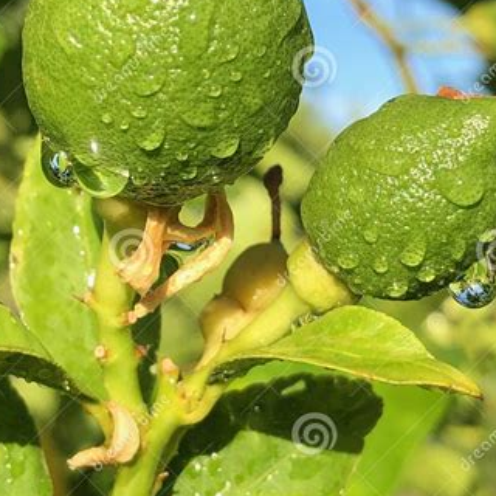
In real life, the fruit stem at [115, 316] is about twenty-five millimetres long.
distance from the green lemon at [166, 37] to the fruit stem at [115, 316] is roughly thirty-nine millimetres
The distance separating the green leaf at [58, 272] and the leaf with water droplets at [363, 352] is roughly fifty-four millimetres.
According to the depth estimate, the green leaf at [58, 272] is two hundred thirty-two millimetres from the camera.
